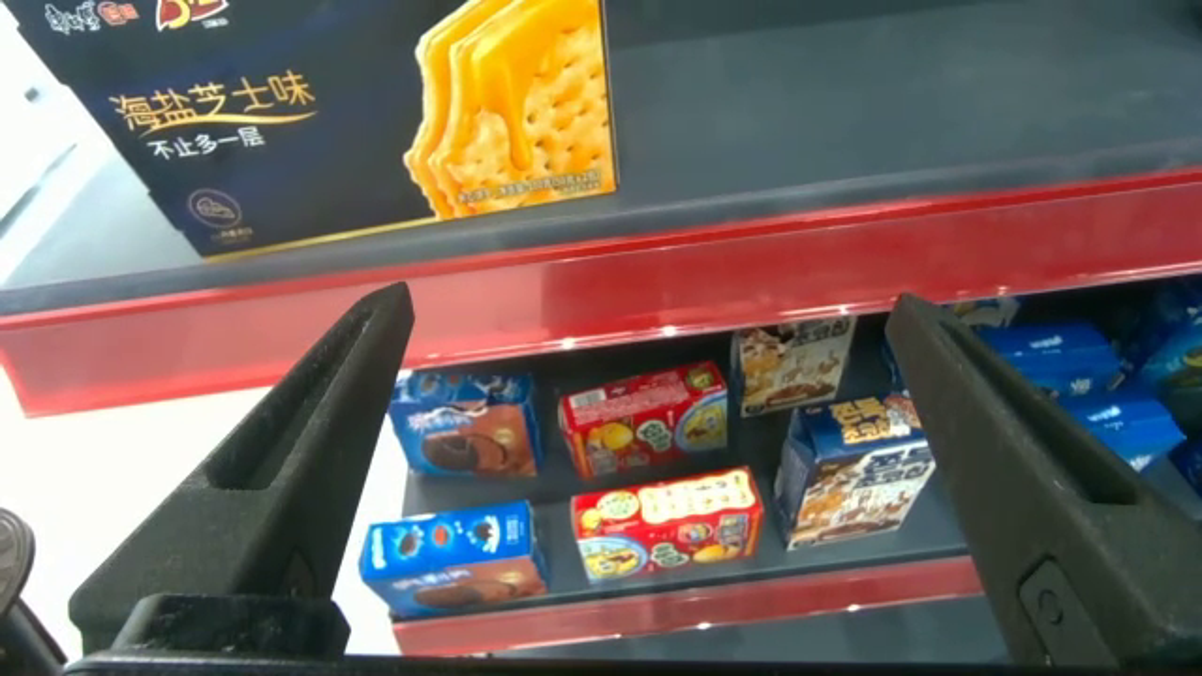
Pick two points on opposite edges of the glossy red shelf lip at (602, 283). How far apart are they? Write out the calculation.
True size ~ 3.8 cm
Opposite edges: (598, 242), (610, 342)
Size in the image = sqrt((610 - 598)**2 + (342 - 242)**2) = 101 px
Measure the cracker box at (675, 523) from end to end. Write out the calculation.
True size ~ 14.0 cm
Opposite edges: (578, 540), (761, 509)
Size in the image = sqrt((761 - 578)**2 + (540 - 509)**2) = 186 px
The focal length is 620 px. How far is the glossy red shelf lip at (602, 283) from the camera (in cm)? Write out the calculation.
Distance = focal length * true size / size in the image = 620 * 3.8 / 101 = 23.3 cm
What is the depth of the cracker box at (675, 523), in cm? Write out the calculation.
Distance = focal length * true size / size in the image = 620 * 14.0 / 186 = 46.7 cm
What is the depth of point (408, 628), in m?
0.490
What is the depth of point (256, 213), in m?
0.216
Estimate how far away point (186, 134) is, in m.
0.192
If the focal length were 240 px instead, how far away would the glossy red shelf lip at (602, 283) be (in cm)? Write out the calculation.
Distance = focal length * true size / size in the image = 240 * 3.8 / 101 = 9.0 cm
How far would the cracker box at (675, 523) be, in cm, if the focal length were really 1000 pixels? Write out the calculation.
Distance = focal length * true size / size in the image = 1000 * 14.0 / 186 = 75.3 cm
